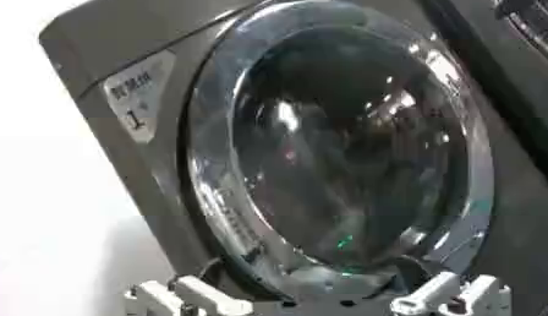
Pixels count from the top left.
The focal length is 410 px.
Please report the distance between the lens and the spot at (480, 188).
Answer: 670 millimetres
How far off is the spot at (226, 200) from the spot at (153, 124)?
Answer: 169 millimetres
At which pixel can you see a door, and how far away, in millimetres?
Answer: (343, 143), 742 millimetres
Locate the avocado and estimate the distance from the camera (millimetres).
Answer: Not in view
